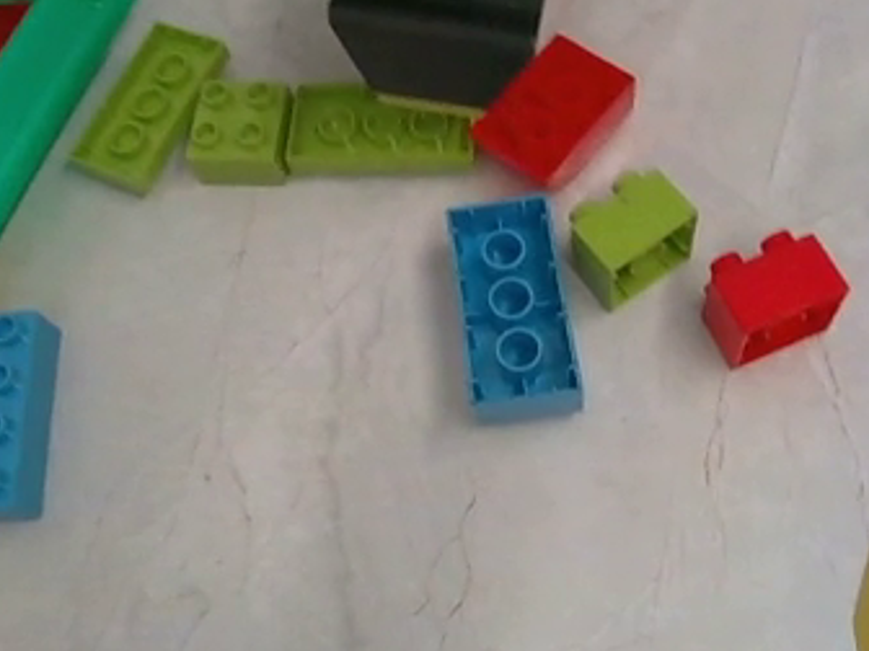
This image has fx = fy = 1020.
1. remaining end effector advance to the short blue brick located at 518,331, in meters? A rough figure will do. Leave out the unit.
0.18
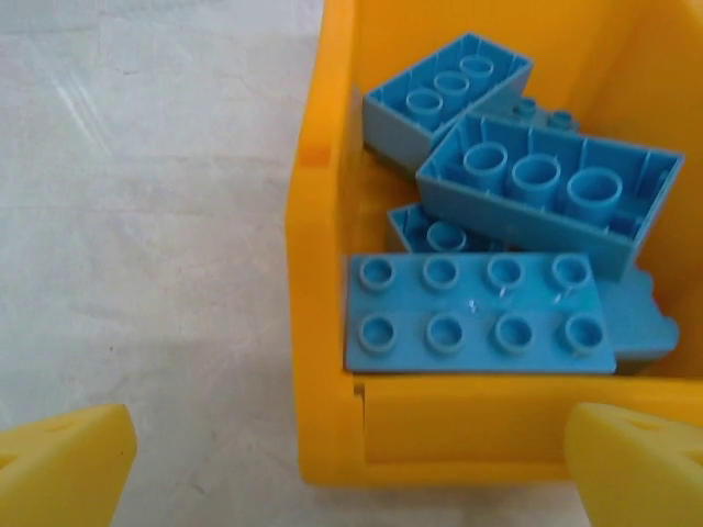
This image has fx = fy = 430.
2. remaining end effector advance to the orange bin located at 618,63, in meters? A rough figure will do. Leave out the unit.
0.11
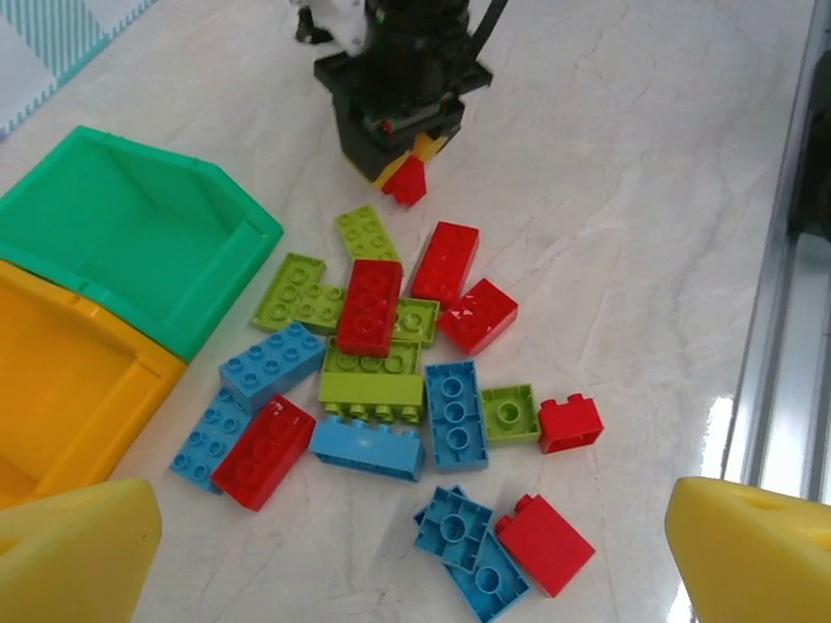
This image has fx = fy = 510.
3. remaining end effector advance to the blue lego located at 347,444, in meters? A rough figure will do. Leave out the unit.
0.16
